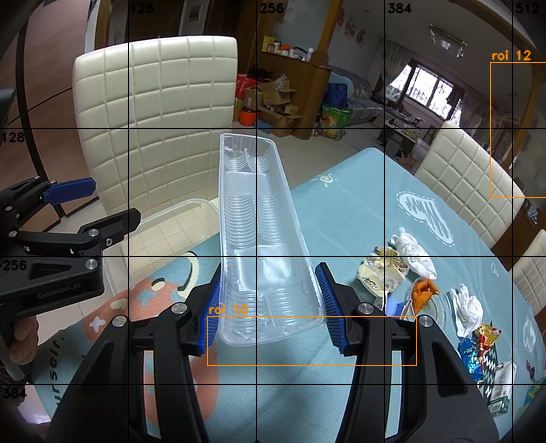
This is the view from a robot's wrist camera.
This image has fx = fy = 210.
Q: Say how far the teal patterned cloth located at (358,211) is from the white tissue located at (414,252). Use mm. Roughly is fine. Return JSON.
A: {"answer_mm": 106}
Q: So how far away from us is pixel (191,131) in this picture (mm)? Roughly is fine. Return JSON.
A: {"answer_mm": 460}
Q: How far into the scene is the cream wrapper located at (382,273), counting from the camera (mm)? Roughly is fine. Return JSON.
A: {"answer_mm": 183}
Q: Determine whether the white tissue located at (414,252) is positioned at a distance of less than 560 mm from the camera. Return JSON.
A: {"answer": true}
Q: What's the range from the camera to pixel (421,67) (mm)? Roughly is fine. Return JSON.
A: {"answer_mm": 3197}
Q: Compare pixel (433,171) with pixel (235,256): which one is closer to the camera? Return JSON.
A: {"answer": "pixel (235,256)"}
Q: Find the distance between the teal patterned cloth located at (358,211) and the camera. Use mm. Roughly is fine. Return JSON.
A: {"answer_mm": 298}
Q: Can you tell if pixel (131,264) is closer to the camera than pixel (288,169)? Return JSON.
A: {"answer": true}
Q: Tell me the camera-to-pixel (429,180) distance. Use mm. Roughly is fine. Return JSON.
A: {"answer_mm": 511}
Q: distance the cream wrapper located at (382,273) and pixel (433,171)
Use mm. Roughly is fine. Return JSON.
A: {"answer_mm": 534}
